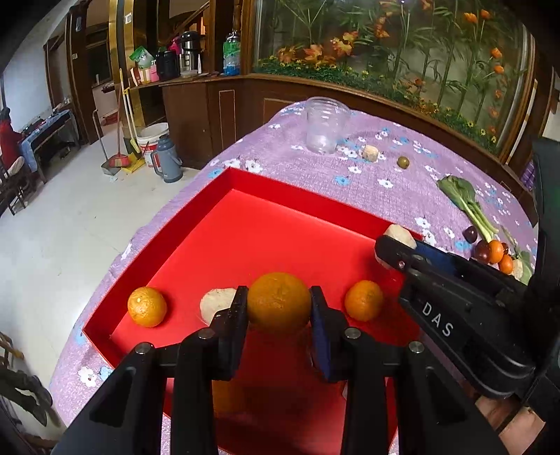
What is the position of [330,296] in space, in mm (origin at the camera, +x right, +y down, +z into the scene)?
(45, 53, 181)

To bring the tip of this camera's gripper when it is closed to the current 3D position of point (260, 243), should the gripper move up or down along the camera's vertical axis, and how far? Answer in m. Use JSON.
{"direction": "up", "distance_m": 0.028}

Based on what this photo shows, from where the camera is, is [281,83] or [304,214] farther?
[281,83]

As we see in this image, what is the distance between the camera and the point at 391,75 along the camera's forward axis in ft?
2.83

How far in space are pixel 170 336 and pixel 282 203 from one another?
18.2 cm

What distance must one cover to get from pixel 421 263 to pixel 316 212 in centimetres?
14.4

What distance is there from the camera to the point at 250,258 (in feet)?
0.66

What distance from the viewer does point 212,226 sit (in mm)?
222

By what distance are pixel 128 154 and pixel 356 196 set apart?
2.23 m

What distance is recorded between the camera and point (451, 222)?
0.876ft

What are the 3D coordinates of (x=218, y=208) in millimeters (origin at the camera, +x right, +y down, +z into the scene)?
(-70, -31, 240)

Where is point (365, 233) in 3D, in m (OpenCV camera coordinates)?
(0.095, -0.002, 0.225)

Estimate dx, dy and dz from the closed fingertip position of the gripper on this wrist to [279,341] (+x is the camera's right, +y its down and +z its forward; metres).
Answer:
(0.000, 0.047, 0.022)

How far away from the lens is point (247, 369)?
0.14m

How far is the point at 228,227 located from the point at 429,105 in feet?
4.53

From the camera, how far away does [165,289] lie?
0.559ft

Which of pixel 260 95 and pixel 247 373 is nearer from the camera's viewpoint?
pixel 247 373

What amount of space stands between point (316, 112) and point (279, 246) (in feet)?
0.73

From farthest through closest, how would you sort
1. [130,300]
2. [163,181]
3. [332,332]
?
[163,181]
[130,300]
[332,332]

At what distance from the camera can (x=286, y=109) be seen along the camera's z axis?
0.50 m

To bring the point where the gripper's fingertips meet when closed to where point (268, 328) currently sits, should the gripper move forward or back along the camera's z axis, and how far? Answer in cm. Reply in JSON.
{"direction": "back", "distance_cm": 3.3}

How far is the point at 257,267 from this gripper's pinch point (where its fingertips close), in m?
0.07

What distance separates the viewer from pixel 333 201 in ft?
0.71

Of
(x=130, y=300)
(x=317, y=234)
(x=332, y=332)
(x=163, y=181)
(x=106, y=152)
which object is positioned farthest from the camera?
(x=106, y=152)

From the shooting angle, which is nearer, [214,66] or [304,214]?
[304,214]

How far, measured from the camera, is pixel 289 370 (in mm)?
137

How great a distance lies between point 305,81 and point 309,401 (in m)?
1.33
